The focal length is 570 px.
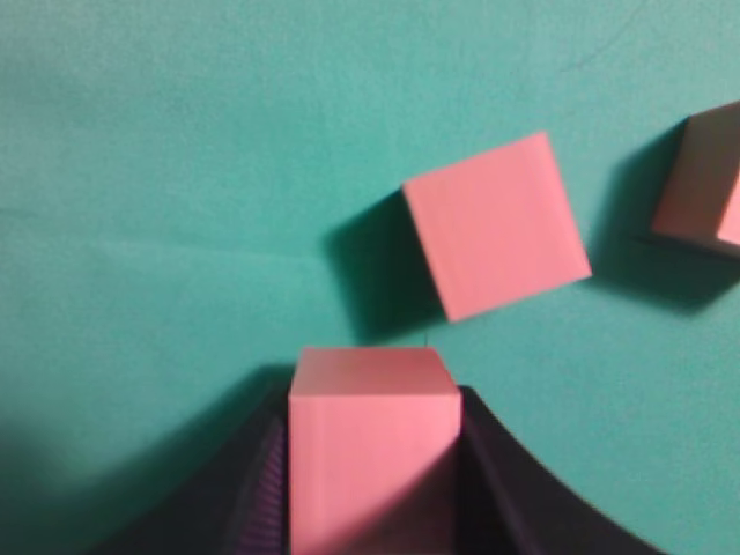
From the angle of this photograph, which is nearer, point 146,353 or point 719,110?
point 719,110

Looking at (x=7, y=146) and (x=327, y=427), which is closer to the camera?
(x=327, y=427)

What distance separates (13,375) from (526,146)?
145mm

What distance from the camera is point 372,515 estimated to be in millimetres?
98

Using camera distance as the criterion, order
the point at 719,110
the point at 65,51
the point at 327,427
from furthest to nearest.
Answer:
the point at 65,51, the point at 719,110, the point at 327,427

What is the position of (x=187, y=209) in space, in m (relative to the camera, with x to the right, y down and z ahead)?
(-0.048, -0.012, 0.148)

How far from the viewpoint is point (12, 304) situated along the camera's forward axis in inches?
6.06

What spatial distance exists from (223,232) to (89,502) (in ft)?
0.275

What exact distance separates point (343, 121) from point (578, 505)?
0.336 ft

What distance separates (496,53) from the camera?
0.139m

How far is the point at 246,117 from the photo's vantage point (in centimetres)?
14.5

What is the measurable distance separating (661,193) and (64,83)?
15.4cm

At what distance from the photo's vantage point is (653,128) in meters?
0.140

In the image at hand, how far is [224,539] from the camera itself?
0.215ft

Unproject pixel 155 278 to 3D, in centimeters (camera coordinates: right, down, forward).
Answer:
(-5.7, 0.6, 15.1)

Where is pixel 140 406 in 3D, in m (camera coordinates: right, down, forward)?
(-0.063, 0.040, 0.154)

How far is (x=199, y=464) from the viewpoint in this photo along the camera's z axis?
0.507 ft

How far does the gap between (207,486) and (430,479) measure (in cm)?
3.9

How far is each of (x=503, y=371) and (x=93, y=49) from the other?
134mm

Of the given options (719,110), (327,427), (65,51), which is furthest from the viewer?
(65,51)

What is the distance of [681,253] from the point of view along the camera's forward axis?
0.469 feet

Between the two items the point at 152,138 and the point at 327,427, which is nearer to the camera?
the point at 327,427

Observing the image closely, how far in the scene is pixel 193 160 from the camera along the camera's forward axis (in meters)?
0.147
